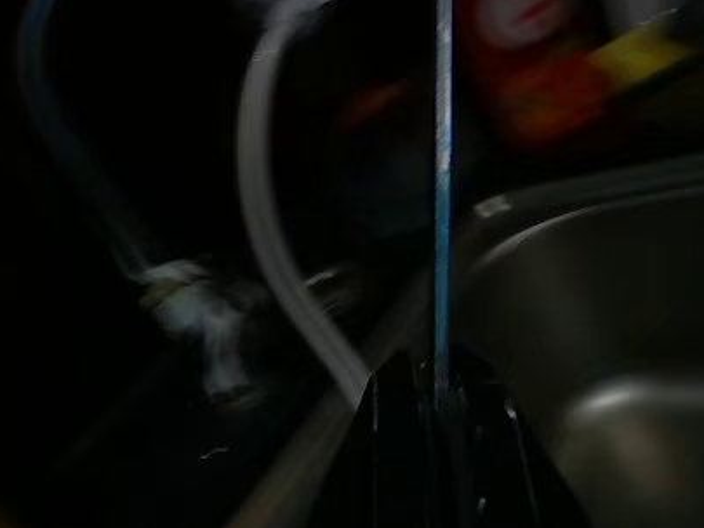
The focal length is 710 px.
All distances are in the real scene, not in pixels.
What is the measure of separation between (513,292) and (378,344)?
122 mm

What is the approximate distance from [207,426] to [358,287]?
152 millimetres

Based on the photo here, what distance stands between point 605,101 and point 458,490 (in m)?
0.568

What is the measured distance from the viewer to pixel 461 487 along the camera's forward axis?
77mm

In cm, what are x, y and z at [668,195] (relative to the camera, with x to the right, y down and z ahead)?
(21.9, -4.7, 48.5)

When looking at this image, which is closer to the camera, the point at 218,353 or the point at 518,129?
the point at 218,353

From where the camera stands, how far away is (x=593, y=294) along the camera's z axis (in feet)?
1.789

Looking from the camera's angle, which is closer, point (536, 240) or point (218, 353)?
point (218, 353)

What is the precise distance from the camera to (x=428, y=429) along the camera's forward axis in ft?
0.287

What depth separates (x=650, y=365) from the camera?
55.4 centimetres

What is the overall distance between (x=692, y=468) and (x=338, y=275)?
299mm

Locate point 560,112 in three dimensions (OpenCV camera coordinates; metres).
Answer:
(0.170, -0.124, 0.574)

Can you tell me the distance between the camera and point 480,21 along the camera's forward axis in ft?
1.798

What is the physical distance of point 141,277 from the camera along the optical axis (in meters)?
0.441

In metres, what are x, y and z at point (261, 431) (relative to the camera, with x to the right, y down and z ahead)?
(-0.058, 0.109, 0.456)

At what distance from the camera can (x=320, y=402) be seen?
0.470 meters

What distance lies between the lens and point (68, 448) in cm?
44.9

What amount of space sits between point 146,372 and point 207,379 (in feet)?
0.281

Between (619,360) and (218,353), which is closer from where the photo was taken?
(218,353)

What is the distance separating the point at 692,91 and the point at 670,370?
21.8 cm

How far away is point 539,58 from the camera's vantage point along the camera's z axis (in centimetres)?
56.0
